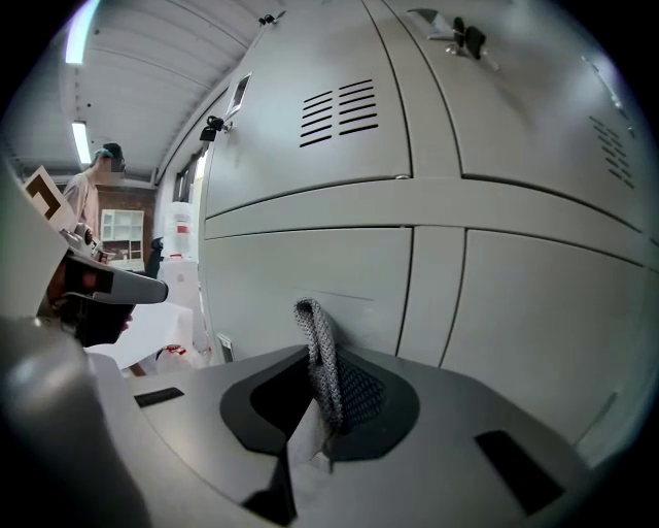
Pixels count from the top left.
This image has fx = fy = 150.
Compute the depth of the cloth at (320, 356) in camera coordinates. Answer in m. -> 0.090 m, roughly.
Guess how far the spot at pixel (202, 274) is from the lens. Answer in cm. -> Maybe 20.6 cm.
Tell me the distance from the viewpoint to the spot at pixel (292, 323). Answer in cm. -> Around 12.8 cm.
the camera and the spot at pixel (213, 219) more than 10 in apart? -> No
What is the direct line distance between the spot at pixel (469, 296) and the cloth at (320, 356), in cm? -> The distance is about 9.6 cm.
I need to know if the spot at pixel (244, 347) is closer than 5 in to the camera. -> No
